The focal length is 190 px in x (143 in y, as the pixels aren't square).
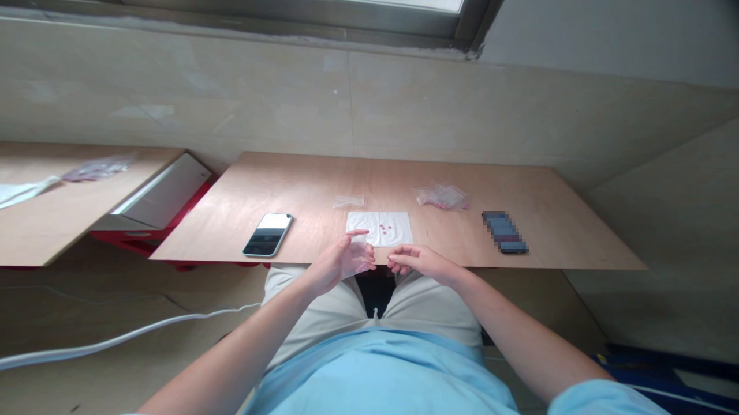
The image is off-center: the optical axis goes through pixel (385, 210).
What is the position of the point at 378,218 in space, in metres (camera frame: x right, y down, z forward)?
(-0.020, 0.030, 0.534)

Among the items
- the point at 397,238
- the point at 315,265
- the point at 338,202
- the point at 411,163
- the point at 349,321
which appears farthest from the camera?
the point at 411,163

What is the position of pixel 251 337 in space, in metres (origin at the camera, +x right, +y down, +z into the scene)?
(-0.177, 0.223, 0.248)

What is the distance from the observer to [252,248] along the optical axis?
0.44 metres

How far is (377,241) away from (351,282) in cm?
17.9

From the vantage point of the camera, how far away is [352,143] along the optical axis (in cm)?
66.4

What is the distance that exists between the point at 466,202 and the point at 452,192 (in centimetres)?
5.8

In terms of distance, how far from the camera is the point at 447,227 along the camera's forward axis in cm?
53.4

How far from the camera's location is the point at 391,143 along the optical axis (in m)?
0.66

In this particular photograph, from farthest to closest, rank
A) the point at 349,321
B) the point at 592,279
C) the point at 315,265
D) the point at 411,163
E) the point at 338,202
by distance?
the point at 592,279
the point at 411,163
the point at 338,202
the point at 349,321
the point at 315,265

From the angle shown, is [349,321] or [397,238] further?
[397,238]

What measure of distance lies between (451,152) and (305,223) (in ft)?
1.96

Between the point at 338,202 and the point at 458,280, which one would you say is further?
the point at 338,202

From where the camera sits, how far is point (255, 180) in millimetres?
599

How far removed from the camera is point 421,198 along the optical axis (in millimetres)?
592

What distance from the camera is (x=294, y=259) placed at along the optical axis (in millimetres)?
441

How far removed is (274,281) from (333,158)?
55.8 cm

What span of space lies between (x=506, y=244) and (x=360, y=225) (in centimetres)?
38.6

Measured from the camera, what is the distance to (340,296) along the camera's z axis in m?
0.43

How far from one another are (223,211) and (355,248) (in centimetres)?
41.8

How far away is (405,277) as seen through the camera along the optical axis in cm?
51.7

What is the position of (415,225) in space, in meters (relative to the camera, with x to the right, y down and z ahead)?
(0.085, 0.058, 0.527)

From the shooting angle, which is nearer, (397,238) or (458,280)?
(458,280)
